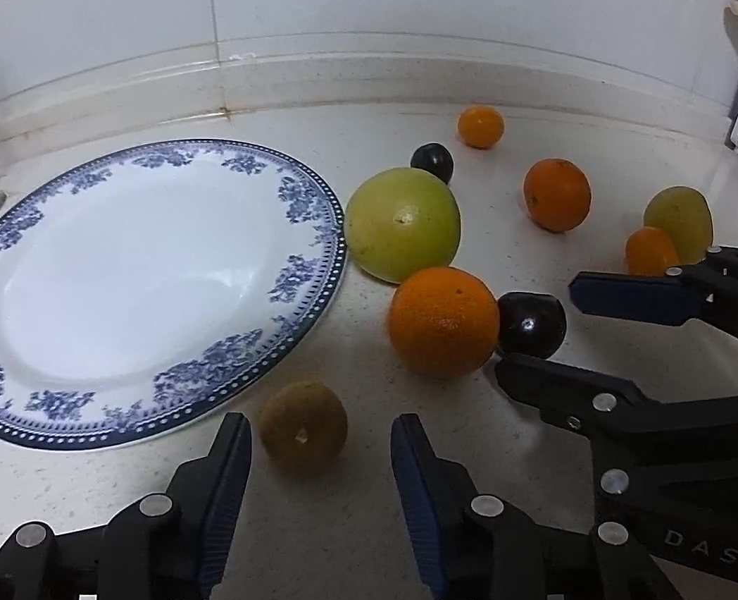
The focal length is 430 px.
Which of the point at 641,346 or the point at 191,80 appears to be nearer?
the point at 641,346

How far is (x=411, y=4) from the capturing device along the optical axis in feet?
1.009

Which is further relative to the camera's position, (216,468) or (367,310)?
(367,310)

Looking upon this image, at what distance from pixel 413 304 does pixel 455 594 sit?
0.095 metres

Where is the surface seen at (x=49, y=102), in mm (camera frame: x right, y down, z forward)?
(-267, -175, 267)

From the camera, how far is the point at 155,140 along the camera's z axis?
0.294m

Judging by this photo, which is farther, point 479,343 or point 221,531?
point 479,343

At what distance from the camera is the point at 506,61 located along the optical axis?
355mm

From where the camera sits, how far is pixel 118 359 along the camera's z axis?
0.484 ft

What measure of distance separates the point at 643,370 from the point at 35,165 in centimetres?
44.5

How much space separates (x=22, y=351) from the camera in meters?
0.143

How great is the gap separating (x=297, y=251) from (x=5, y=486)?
15.7 cm

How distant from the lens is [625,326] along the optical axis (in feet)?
0.613

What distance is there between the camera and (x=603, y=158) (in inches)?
12.83

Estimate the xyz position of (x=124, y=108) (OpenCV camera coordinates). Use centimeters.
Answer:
(-19.9, -16.3, 29.4)

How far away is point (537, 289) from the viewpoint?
0.199m

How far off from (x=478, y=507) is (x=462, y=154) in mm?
265

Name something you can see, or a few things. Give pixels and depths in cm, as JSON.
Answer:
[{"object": "dark plum", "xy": [532, 324], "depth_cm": 15.2}, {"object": "small brown-green fruit", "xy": [303, 429], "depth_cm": 11.3}, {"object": "big green fruit", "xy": [403, 224], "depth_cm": 16.3}]
